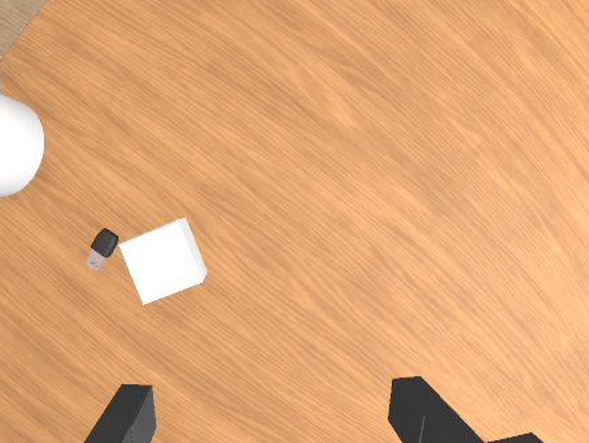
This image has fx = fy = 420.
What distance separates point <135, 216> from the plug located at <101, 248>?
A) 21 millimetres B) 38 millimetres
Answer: B
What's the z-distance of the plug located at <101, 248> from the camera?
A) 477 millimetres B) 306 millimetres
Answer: B
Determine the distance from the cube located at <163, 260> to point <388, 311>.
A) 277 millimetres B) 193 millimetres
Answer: B
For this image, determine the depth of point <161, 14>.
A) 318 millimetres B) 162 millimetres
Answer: A
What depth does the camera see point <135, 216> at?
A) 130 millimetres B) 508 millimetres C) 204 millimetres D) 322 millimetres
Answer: D
